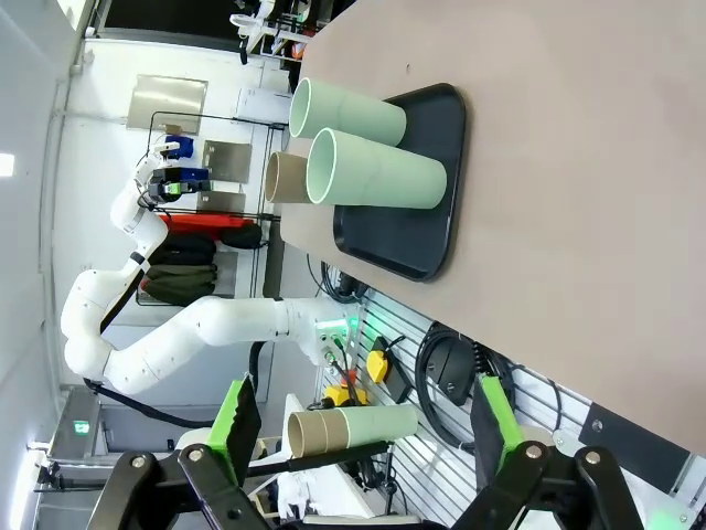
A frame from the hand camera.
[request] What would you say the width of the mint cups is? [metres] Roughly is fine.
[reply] About 0.08 m.
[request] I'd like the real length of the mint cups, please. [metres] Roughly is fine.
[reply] About 0.18 m.
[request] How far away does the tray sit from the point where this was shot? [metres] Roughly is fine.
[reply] About 0.49 m.
